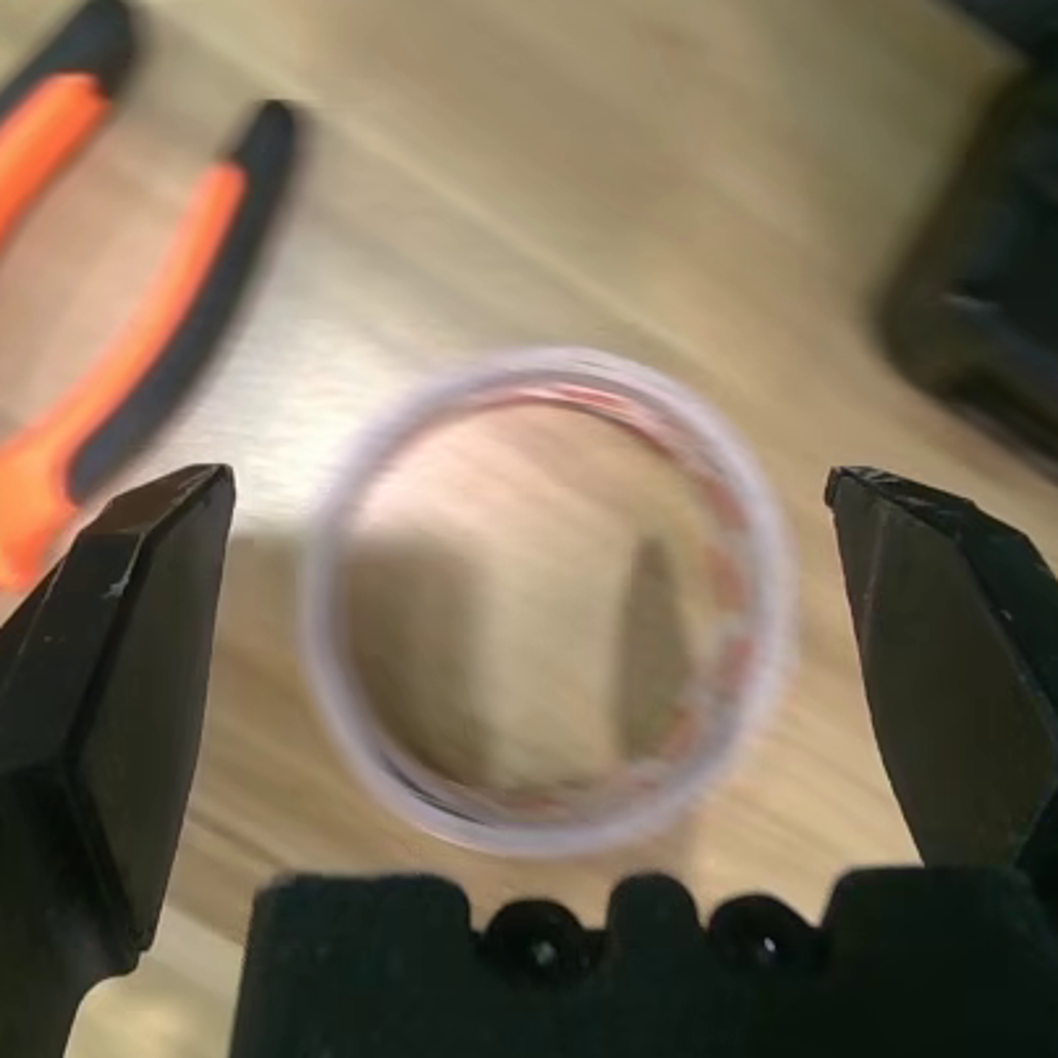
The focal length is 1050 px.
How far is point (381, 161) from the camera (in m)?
0.199
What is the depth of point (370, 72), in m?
0.200
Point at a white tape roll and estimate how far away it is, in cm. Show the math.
Position in the image: (729, 700)
Endpoints: (547, 349), (547, 855)
Apparent size = 855 - 349 = 506 px
True size ~ 9.1 cm
Depth = focal length * true size / apparent size = 1050 * 9.1 / 506 = 18.9 cm
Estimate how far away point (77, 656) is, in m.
0.087
